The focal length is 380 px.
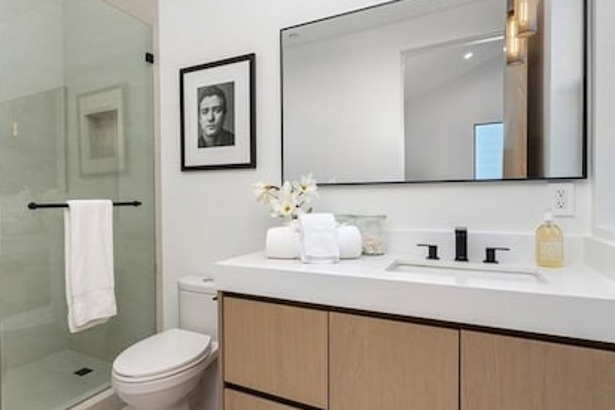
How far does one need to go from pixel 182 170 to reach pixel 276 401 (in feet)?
4.20

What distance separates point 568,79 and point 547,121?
144 mm

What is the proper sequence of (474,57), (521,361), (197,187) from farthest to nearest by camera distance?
1. (197,187)
2. (474,57)
3. (521,361)

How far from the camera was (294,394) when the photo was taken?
4.11ft

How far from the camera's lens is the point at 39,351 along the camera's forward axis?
5.83 ft

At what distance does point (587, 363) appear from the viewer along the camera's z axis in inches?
38.4

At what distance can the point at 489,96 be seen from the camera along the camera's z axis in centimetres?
152

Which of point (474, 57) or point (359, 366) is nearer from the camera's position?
point (359, 366)

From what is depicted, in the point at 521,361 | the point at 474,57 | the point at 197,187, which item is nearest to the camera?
the point at 521,361

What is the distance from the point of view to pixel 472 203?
155cm

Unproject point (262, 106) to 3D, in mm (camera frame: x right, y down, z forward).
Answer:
(-232, -485, 1861)

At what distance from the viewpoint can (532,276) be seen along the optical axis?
4.37 feet

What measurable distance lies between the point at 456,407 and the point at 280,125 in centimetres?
129

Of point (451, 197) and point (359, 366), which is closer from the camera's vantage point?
point (359, 366)

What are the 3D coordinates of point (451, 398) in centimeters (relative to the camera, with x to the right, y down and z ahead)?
(37, 52, 108)

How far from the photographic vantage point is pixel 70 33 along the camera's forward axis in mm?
1905

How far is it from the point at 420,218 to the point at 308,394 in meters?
0.81

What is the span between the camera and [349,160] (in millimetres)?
1713

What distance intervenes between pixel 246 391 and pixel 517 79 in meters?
1.47

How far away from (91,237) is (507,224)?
178cm

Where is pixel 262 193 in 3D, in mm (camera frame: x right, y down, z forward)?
(-201, -52, 1616)

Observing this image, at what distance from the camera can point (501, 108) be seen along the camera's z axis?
1509mm
